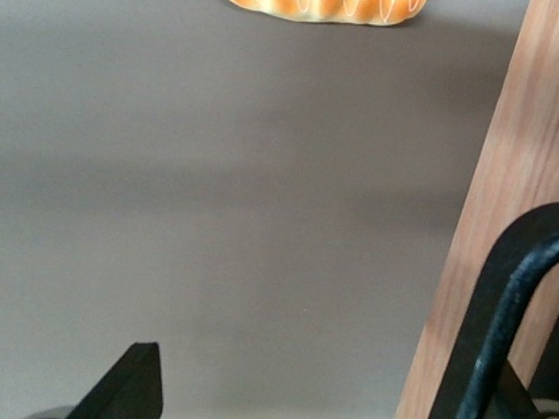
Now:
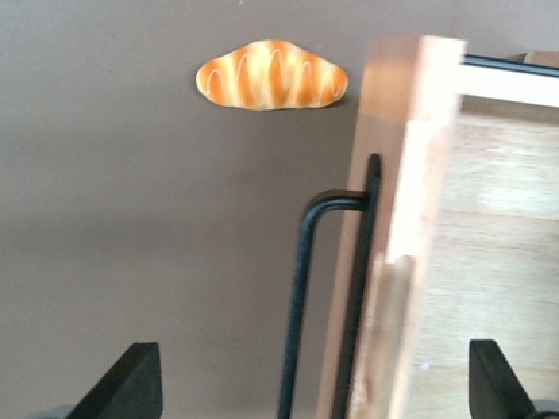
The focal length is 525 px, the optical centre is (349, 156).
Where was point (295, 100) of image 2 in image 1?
[353, 11]
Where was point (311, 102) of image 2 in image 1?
[376, 15]
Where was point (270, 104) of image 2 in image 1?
[316, 13]
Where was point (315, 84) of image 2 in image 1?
out of view
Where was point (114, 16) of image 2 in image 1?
out of view
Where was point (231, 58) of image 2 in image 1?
out of view
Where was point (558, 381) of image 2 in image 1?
out of view
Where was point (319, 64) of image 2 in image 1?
out of view
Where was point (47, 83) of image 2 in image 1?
out of view
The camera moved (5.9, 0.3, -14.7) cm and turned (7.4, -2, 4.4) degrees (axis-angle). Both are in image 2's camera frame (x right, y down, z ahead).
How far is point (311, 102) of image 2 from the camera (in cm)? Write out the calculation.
Match in image 1: (376, 15)
Lens distortion: small
With the camera's turn undone = (376, 15) rotated by (-7.4, 2, -4.4) degrees = (385, 83)
Shift in x = 385 - 311 = 74 px
Pixels from centre = 385 - 349 = 36 px
Depth = (focal length * move right - pixels from centre * move ahead) / shift = (525 * 5.9 - 36 * (-14.7)) / 74 = (3097.5 - (-529.2)) / 74 = 3626.7 / 74 = 49.0 cm
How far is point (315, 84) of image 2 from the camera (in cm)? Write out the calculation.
Match in image 1: out of view, so can't triangulate
Estimated depth ~ 47.4 cm
